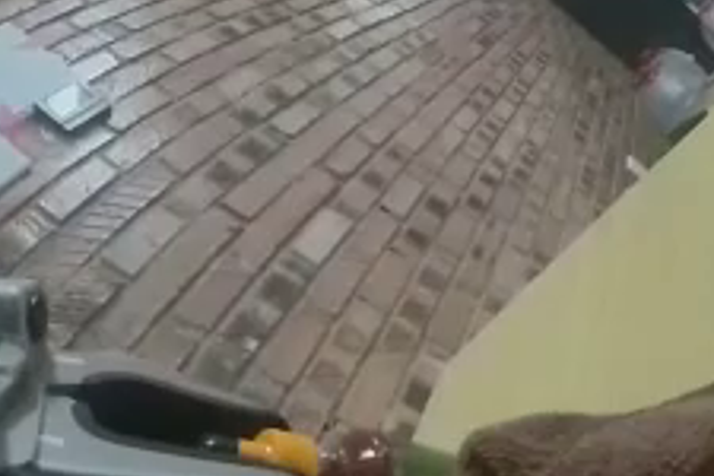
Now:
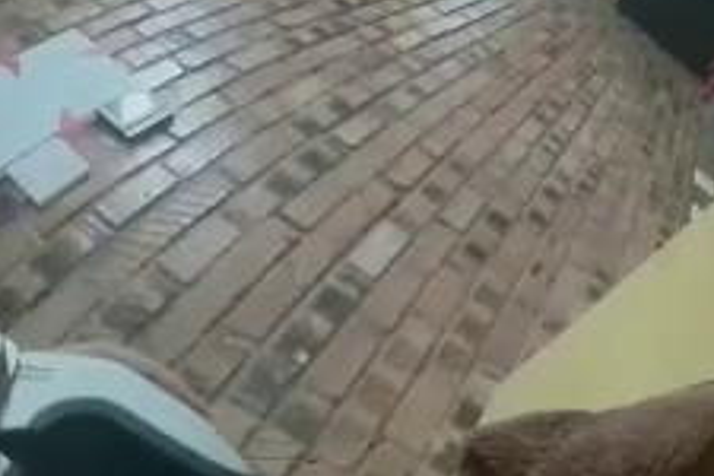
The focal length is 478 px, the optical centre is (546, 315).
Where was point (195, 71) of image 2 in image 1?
[131, 63]
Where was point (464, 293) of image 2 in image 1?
[408, 278]
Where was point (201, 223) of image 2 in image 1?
[143, 216]
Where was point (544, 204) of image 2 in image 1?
[481, 190]
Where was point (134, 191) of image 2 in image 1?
[75, 186]
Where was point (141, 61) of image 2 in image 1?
[77, 54]
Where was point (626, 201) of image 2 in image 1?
[561, 186]
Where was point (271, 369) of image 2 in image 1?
[221, 358]
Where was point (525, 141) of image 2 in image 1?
[461, 128]
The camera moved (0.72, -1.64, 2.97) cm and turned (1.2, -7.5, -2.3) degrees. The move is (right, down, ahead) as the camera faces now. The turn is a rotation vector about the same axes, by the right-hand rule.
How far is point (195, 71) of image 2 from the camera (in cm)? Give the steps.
In image 1: (131, 63)
Lens distortion: too large to triangulate
Estimated depth: about 64.3 cm
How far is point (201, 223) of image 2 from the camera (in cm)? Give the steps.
In image 1: (143, 216)
Lens distortion: too large to triangulate
Estimated depth: about 54.7 cm
